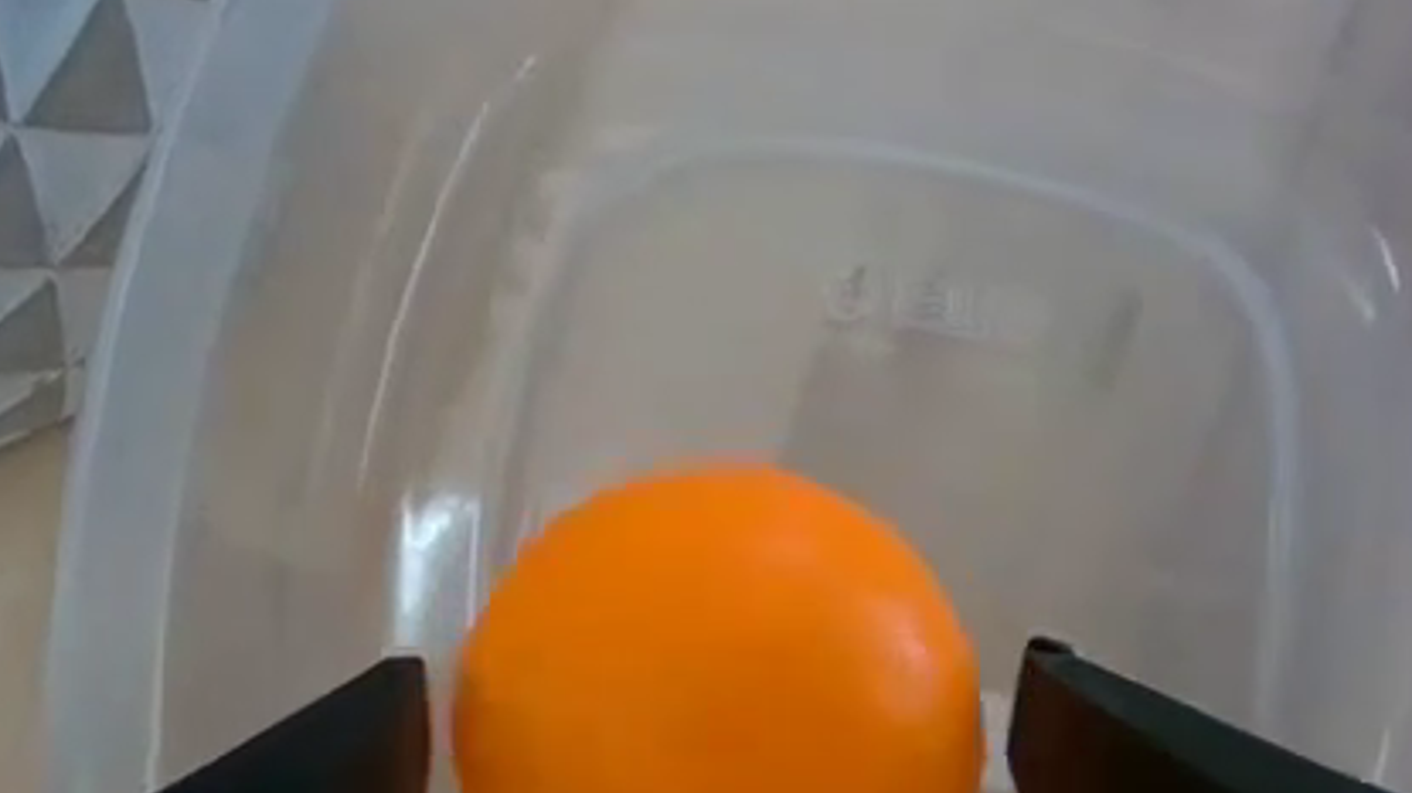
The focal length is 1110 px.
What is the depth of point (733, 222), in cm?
15.1
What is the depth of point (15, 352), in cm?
12.0
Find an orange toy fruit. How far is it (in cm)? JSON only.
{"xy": [723, 730], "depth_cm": 8.1}
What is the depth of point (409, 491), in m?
0.15
